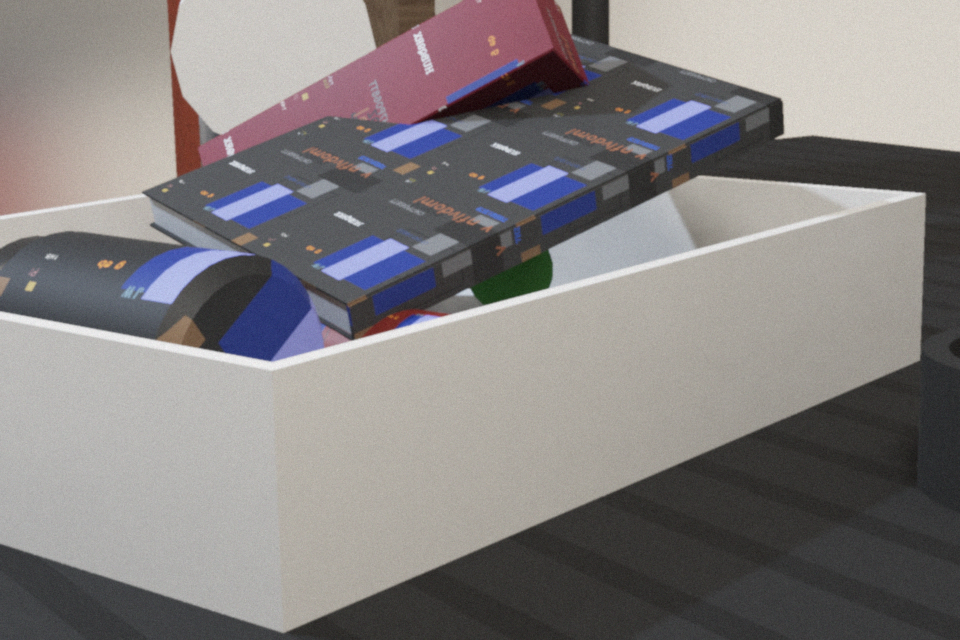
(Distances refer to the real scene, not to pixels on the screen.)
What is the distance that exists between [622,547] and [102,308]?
0.621ft

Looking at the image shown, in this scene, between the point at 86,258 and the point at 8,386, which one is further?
the point at 86,258

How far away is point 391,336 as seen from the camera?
1.714ft

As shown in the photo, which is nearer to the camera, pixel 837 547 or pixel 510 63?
pixel 837 547

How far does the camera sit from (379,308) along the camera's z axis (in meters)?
0.65

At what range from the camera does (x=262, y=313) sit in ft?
1.99

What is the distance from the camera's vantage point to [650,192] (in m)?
0.71

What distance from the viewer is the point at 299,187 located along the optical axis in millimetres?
728

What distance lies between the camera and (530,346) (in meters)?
0.57

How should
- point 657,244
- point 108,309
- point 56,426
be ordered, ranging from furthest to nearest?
point 657,244 → point 108,309 → point 56,426

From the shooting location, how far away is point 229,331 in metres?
0.59

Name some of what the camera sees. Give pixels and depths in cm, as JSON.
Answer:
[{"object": "book", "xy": [462, 183], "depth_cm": 71.2}]

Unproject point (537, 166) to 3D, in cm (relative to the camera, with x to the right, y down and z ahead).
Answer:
(2.3, -6.1, 71.7)

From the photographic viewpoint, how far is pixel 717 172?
4.754ft

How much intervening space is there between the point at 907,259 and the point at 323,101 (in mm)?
265

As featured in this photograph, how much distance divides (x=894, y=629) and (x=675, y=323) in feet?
0.57

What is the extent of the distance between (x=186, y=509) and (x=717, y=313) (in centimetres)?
23.2

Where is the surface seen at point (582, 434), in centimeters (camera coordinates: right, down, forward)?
(3.4, 3.8, 60.2)
